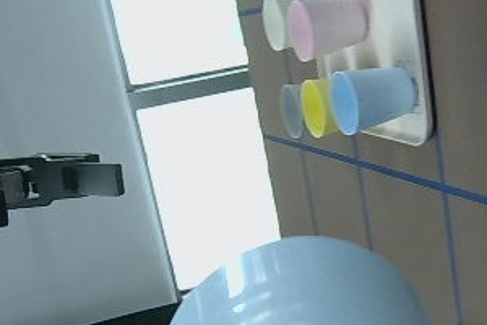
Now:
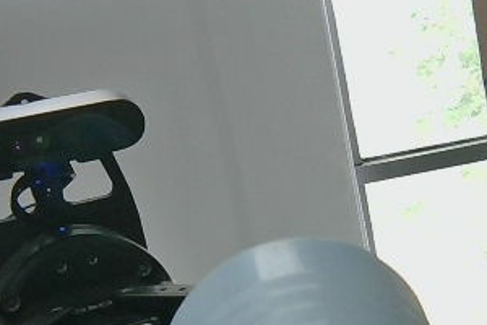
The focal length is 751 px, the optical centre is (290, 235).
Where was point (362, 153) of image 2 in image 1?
[133, 80]
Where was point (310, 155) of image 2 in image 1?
[80, 81]
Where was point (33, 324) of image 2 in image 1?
moved
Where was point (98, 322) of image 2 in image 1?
moved
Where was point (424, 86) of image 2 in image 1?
[189, 14]
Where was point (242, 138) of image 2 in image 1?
[7, 65]
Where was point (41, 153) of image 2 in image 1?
moved
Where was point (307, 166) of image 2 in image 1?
[77, 93]
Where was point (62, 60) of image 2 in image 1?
out of view
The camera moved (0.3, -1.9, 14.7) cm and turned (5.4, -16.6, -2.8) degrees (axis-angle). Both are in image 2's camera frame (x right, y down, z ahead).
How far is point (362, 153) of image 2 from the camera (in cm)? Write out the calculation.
Same point in image 1: (133, 80)
Lens distortion: small
Corrected for the turn = (133, 80) rotated by (-5.4, 16.6, 2.8) degrees = (360, 153)
Shift in x = 360 - 362 = -2 px, too small to triangulate
Depth ~ 259.3 cm
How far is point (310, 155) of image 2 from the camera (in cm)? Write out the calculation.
Same point in image 1: (80, 81)
Lens distortion: small
Corrected for the turn = (80, 81) rotated by (-5.4, 16.6, 2.8) degrees = (310, 154)
Shift in y = 154 - 155 = -1 px, too small to triangulate
Depth ~ 251.2 cm
